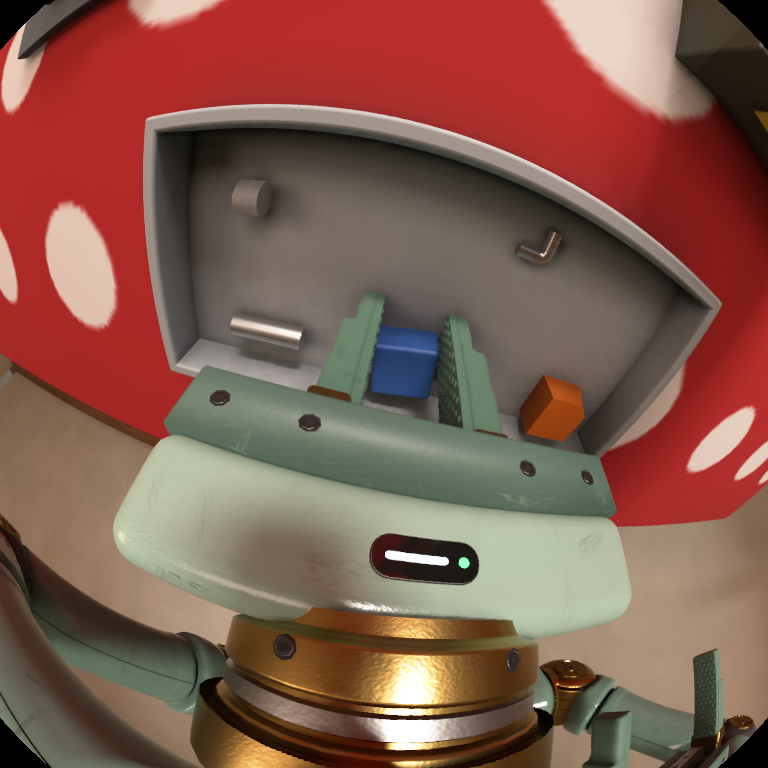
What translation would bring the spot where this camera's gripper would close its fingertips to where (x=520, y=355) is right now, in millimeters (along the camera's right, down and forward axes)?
(60, 16, 6)

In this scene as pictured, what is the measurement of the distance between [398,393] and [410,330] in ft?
0.105

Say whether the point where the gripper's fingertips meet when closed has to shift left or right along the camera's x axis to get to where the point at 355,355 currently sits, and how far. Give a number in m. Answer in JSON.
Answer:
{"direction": "left", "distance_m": 0.023}

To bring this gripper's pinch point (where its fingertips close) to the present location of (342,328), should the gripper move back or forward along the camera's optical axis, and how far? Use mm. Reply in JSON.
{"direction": "back", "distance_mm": 38}

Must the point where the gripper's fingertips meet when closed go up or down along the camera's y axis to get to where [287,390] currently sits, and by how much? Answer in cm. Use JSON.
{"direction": "down", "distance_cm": 3.3}

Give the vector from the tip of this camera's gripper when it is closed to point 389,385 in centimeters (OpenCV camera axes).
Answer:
(-1.1, 3.2, 0.3)

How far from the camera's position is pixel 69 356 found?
212 millimetres

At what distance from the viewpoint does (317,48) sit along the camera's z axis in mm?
70

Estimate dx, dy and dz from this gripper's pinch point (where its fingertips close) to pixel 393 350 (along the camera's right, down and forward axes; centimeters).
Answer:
(-1.0, 1.6, -1.1)

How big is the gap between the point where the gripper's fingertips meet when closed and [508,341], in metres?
0.052

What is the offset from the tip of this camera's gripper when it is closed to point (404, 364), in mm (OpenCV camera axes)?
(-4, 22, -7)

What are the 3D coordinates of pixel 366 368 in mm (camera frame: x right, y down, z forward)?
(-6, -5, 98)

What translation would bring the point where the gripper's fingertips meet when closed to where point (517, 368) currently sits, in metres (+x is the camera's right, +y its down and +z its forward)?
(0.061, 0.023, 0.011)

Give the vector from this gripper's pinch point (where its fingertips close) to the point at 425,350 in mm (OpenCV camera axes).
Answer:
(5, 16, -12)

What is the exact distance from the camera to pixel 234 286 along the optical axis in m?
0.144

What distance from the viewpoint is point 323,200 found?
11.3 centimetres

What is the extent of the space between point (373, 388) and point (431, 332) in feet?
0.132

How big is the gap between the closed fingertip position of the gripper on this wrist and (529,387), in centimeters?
8.2

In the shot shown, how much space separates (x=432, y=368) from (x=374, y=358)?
0.027 meters

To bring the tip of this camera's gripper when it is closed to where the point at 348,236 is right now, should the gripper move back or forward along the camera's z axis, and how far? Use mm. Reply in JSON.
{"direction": "back", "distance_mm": 25}
